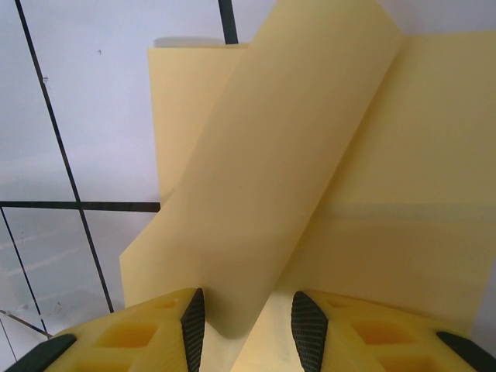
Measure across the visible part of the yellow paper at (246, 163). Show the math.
Real size ~ 3.9 cm
Opposite edges: (199, 138), (317, 201)
Apparent size = sqrt((317 - 199)**2 + (201 - 138)**2) = 134 px
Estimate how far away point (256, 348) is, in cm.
10.6
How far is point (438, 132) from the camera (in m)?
0.060
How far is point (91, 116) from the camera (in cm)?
11.9
